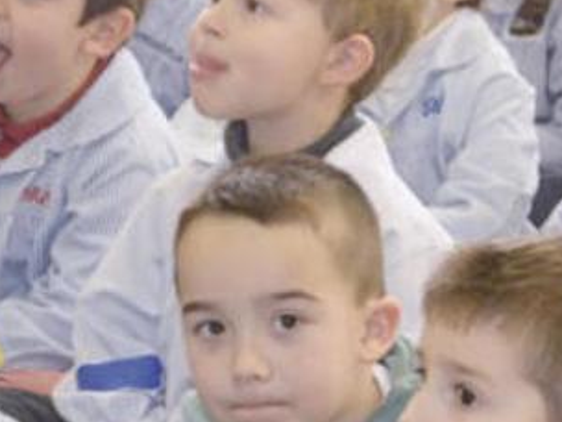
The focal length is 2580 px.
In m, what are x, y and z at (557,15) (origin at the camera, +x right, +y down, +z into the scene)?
(0.46, -0.32, 4.35)

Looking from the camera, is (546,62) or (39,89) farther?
(546,62)

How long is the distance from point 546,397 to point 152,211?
0.84 metres

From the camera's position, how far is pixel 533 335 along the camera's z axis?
2.30 m

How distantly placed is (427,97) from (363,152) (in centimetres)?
81

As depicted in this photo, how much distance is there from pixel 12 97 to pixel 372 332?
110 centimetres

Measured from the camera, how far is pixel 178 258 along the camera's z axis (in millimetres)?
2483

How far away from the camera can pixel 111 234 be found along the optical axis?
336 centimetres

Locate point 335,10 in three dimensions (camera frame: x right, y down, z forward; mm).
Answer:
(64, -239, 3103)

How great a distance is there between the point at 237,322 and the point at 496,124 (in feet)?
4.52

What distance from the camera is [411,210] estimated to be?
296 centimetres

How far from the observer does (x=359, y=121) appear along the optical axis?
3.11m

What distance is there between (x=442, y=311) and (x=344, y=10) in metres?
0.84

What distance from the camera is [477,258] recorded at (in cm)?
236

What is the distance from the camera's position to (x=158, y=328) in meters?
3.01

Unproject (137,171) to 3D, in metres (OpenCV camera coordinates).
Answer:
(-0.19, -0.05, 3.38)

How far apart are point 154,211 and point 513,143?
2.83 feet

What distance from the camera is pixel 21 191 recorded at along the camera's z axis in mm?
3433

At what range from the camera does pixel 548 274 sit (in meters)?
2.32
